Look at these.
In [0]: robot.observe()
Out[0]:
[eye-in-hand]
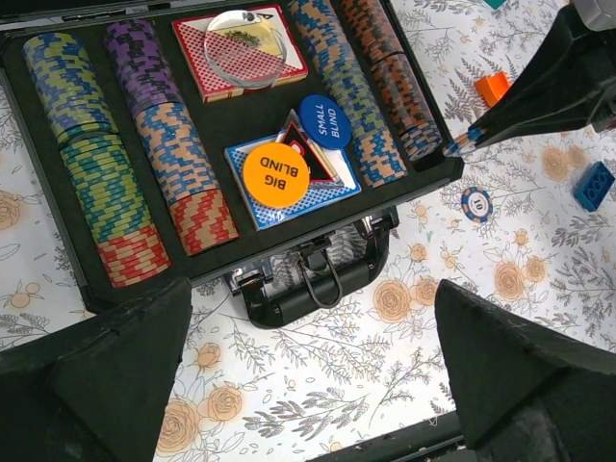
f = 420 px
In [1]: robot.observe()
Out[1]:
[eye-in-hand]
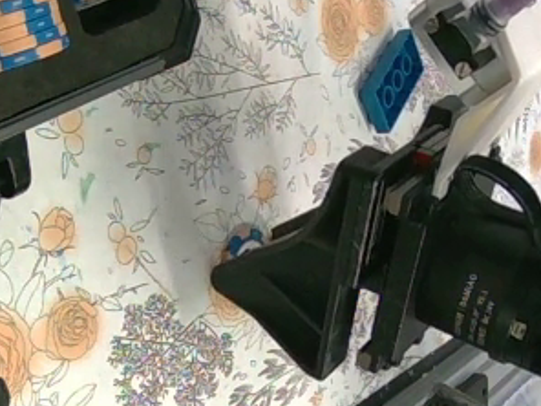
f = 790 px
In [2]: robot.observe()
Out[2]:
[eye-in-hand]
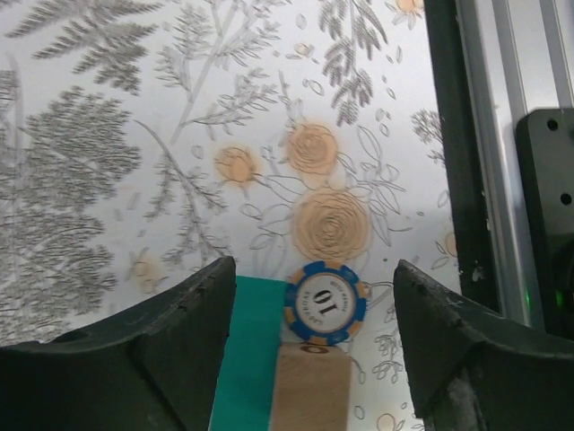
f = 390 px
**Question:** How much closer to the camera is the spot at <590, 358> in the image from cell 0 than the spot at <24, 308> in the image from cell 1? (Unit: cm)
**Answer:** 21.5 centimetres

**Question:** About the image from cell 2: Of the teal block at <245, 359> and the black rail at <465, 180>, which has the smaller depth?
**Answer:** the teal block

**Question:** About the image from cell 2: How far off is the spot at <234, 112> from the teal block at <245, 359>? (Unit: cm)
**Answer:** 12.1 centimetres

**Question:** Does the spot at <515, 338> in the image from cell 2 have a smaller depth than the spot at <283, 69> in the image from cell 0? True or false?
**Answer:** true

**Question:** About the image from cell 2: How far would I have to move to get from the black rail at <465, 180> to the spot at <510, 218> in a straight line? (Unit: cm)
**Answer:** 3.1 centimetres

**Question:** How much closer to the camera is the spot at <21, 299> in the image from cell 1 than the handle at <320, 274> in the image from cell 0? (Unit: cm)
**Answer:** 6.9 centimetres

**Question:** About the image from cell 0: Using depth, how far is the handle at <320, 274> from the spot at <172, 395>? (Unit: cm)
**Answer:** 15.0 centimetres

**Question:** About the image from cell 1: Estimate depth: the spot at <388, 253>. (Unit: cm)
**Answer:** 31.3 centimetres

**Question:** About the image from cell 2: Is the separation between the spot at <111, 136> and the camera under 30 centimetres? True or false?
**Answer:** true

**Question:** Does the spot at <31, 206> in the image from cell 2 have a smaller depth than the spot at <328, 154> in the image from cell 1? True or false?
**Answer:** true

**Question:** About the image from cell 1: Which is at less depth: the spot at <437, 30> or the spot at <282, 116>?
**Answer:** the spot at <437, 30>

